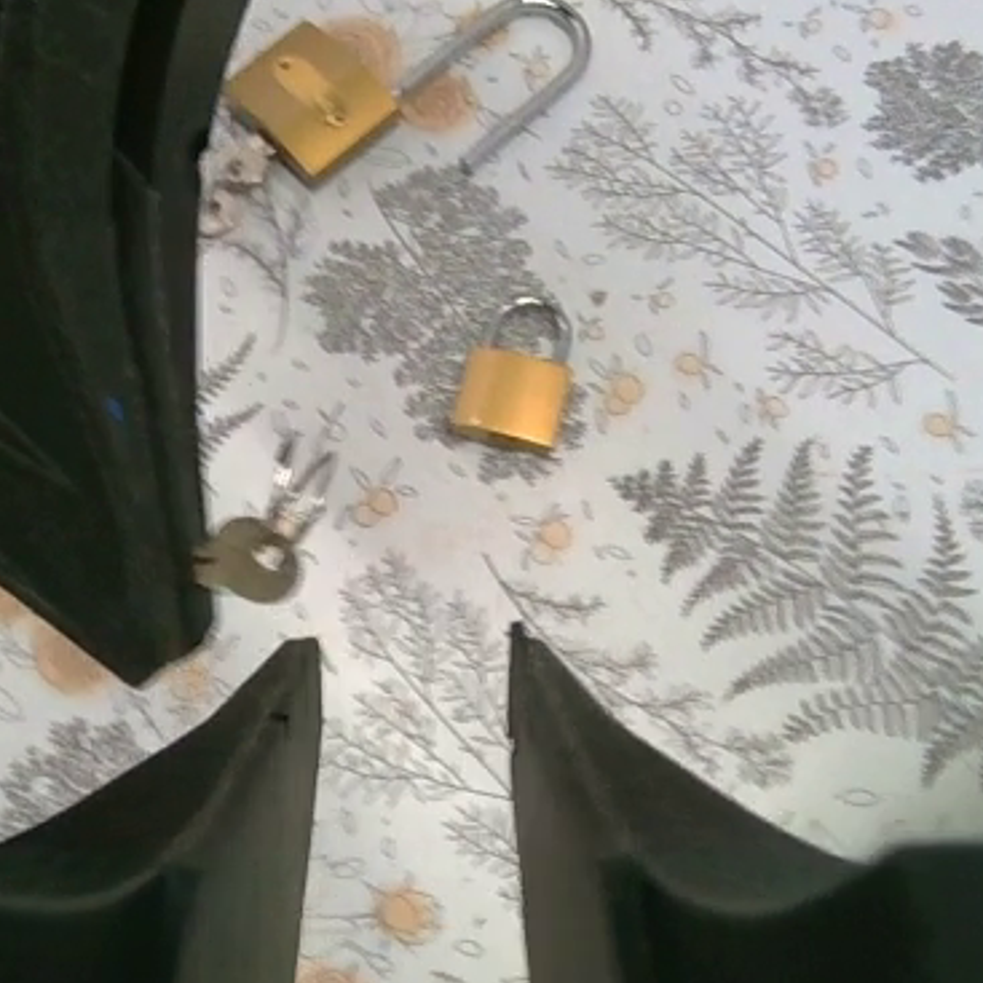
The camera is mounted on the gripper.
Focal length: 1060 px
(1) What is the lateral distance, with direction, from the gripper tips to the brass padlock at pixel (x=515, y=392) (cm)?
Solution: 3.2 cm right
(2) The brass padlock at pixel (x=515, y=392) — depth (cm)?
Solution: 36.4 cm
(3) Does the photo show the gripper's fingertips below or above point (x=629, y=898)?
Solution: above
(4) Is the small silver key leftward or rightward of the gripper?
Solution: left
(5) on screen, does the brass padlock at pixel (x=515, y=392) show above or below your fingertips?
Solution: above
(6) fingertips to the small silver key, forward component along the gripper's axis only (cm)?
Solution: 2.1 cm
